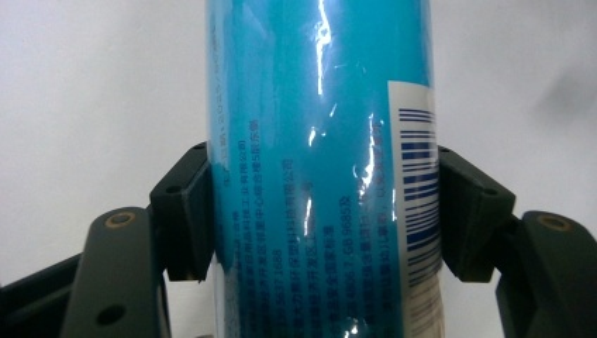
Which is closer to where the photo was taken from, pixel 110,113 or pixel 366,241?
pixel 366,241
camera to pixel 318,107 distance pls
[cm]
6.9
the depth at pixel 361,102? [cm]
7.0
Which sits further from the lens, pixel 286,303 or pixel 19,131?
pixel 19,131
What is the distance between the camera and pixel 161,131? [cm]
14.8
